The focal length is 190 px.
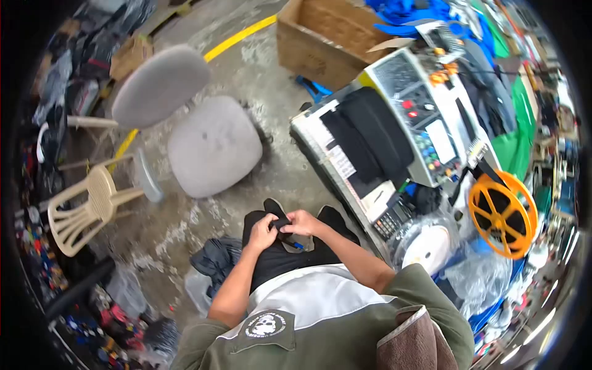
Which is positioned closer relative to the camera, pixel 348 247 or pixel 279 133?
pixel 348 247

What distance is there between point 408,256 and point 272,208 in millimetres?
927

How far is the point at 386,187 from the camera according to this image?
0.598 metres

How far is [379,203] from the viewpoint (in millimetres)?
603

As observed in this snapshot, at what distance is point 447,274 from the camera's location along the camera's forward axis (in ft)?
1.788

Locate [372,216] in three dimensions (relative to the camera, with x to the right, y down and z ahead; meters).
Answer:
(0.244, 0.090, 0.606)

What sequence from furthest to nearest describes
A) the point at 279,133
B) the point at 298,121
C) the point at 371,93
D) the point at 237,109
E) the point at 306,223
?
the point at 279,133, the point at 237,109, the point at 306,223, the point at 298,121, the point at 371,93

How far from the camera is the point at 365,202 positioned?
0.602 meters

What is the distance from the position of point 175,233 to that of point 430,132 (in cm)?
216.5

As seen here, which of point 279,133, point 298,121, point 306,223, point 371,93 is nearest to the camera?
point 371,93

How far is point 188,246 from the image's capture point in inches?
52.47

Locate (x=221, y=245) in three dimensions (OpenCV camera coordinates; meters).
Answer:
(-0.453, 0.316, 0.986)

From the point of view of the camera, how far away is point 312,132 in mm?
545

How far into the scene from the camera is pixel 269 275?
566mm

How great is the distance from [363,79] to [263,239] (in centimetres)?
57.2

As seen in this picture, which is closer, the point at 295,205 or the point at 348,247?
the point at 348,247

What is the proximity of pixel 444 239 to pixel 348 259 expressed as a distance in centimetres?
42.7

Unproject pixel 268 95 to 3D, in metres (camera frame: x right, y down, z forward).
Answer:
(-0.214, -0.639, 1.164)

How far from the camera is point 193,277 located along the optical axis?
89.8cm

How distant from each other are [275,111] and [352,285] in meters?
1.154

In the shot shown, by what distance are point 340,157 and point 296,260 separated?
1.226 feet

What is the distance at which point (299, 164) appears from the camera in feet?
4.147

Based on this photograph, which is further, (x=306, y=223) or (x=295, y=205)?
(x=295, y=205)
